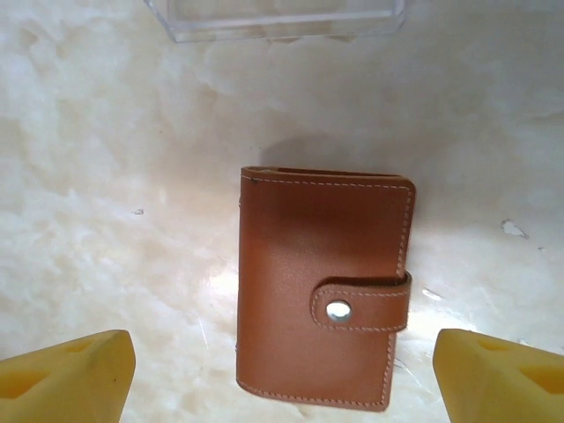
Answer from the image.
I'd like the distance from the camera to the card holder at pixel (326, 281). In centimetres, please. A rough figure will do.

14

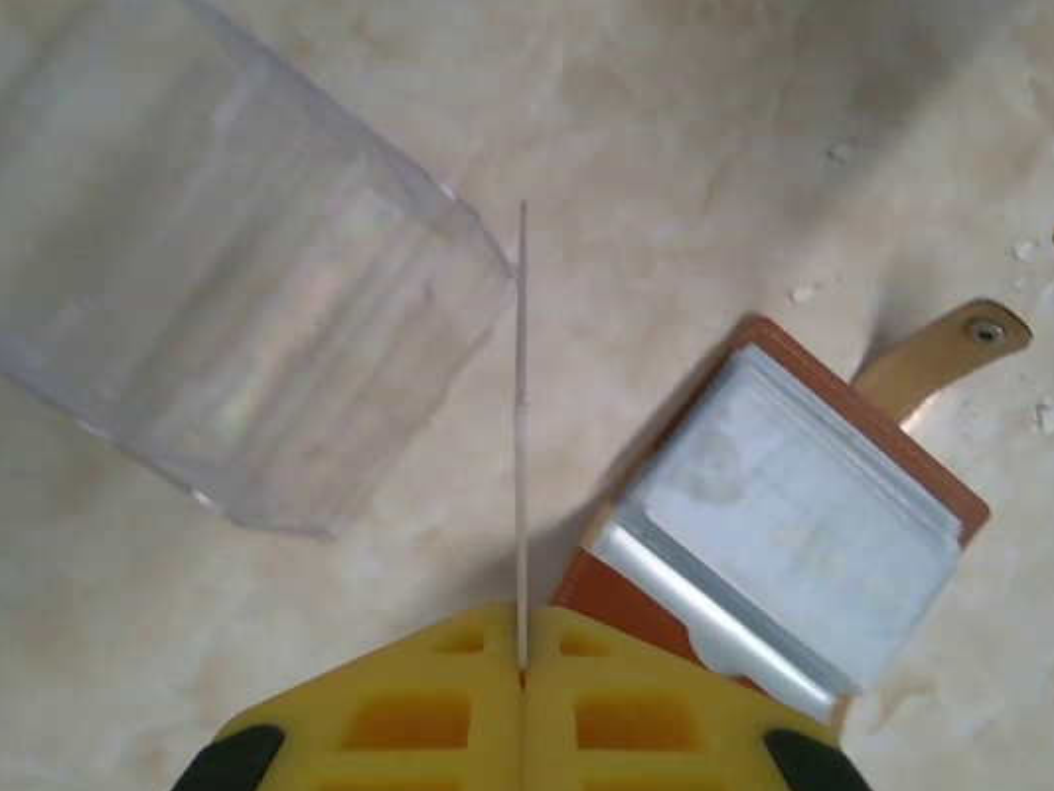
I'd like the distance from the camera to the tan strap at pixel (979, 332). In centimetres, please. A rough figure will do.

23

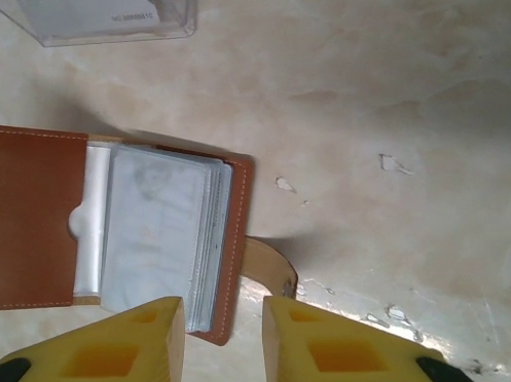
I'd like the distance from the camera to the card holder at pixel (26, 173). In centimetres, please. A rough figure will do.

22

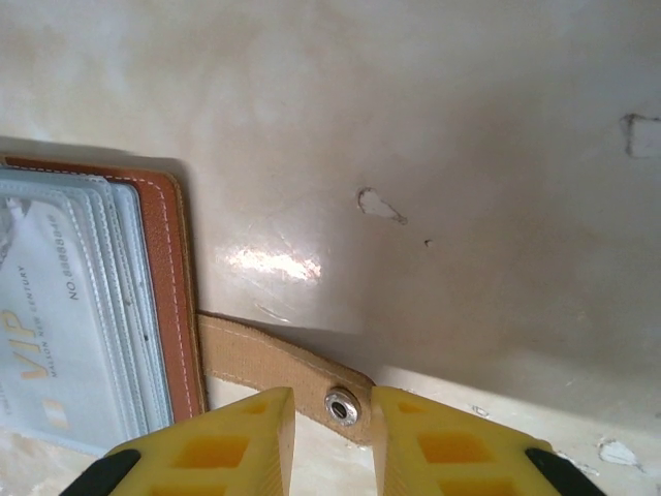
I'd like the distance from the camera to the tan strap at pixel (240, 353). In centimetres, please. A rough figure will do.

12

